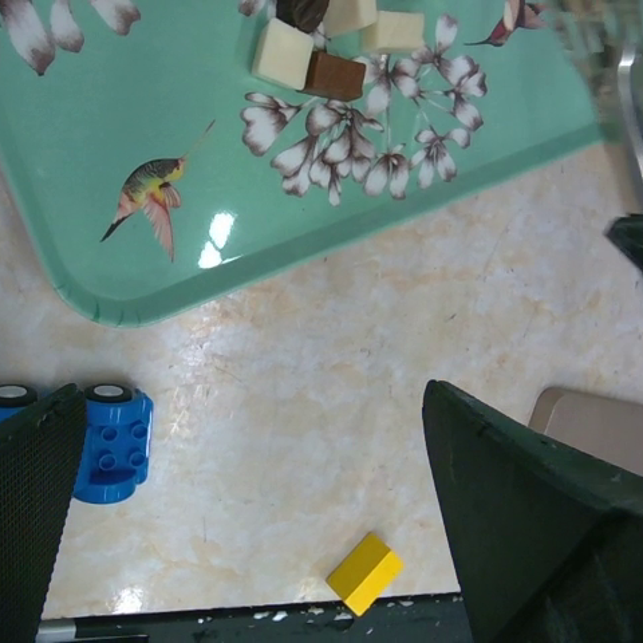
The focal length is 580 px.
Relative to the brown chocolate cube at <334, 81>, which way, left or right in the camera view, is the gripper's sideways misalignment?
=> left
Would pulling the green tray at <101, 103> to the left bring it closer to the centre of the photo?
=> no
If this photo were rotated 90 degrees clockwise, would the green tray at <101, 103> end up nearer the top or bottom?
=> top
